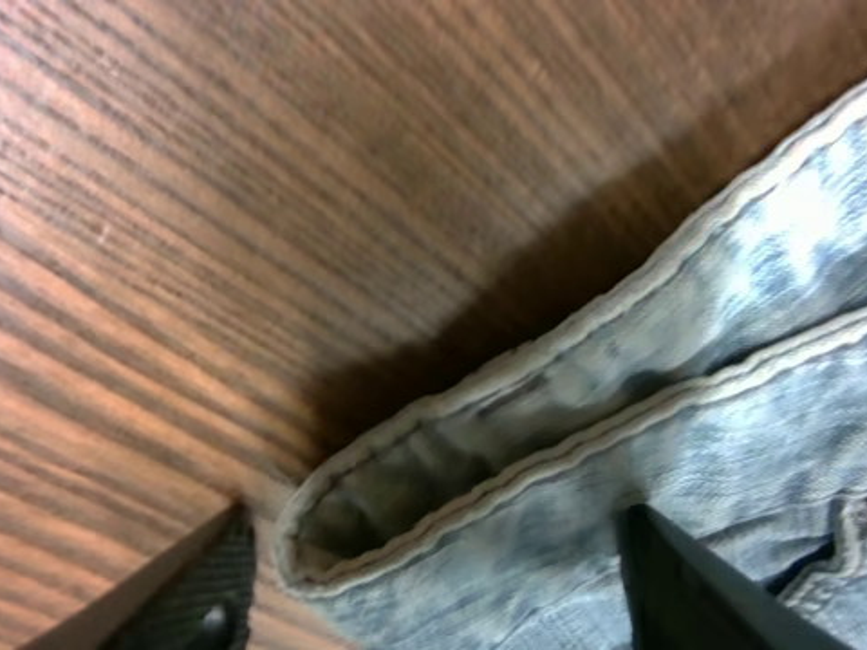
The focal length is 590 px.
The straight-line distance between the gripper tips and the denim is 0.055 m.
